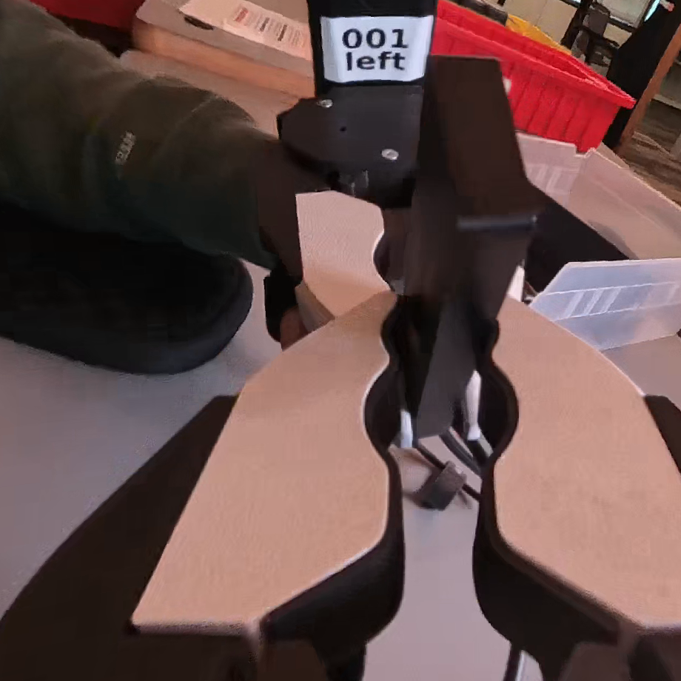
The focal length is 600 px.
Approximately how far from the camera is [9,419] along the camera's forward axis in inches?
11.19

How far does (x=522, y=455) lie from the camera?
8.1cm

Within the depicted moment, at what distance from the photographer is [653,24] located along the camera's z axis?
3.173 meters

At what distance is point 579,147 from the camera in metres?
0.912

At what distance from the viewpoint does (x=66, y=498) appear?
261 mm

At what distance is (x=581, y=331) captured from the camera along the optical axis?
426 mm

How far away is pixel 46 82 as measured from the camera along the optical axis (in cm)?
33.8

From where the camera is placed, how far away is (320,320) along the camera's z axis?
167mm
